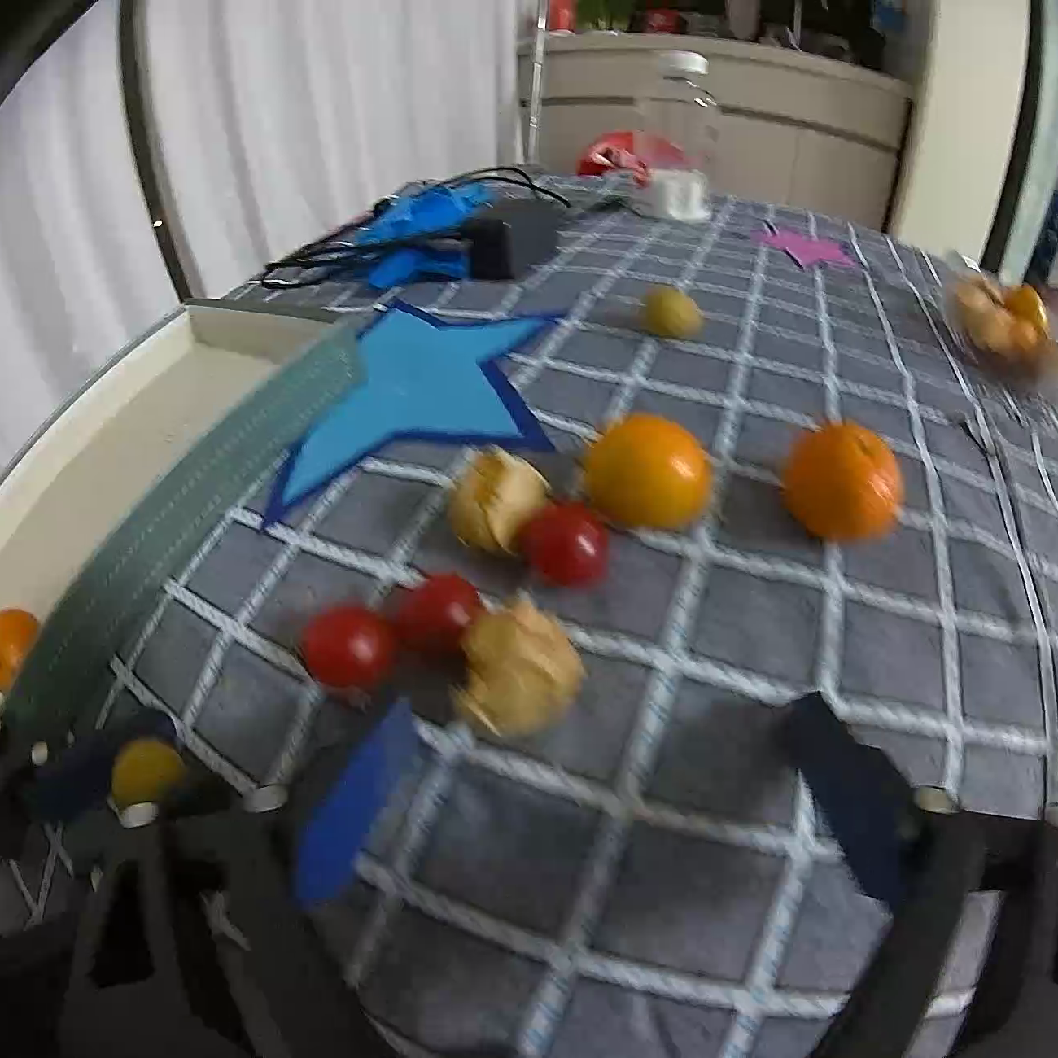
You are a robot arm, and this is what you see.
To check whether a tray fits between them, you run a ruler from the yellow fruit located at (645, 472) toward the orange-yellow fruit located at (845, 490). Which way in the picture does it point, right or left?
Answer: right
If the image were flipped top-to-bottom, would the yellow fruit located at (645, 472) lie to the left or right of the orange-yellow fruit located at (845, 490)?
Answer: left
